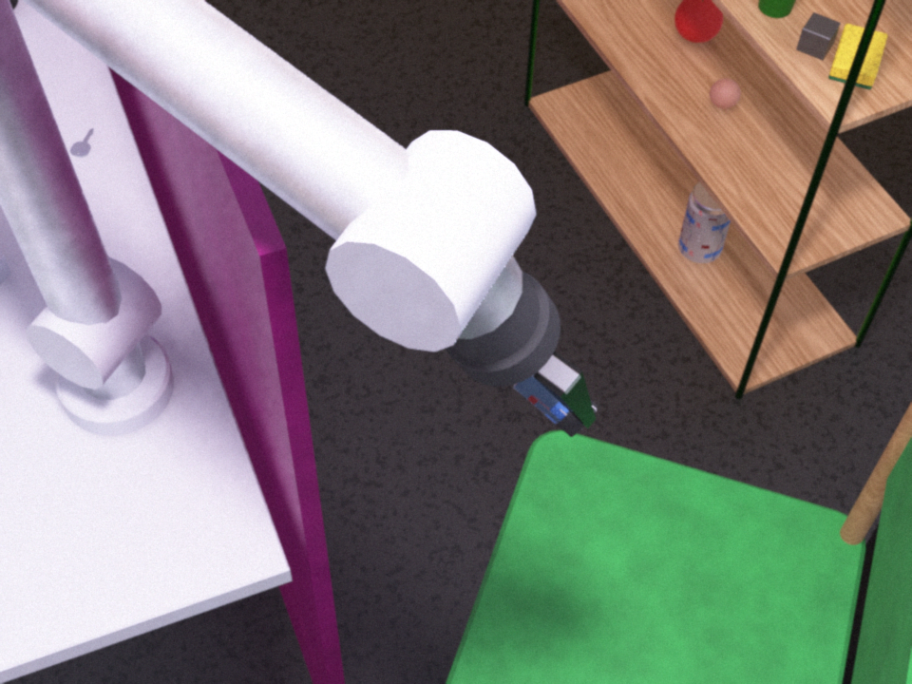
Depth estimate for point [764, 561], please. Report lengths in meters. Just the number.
1.58

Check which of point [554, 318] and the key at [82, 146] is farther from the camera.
key at [82, 146]

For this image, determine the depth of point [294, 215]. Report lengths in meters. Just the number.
2.47

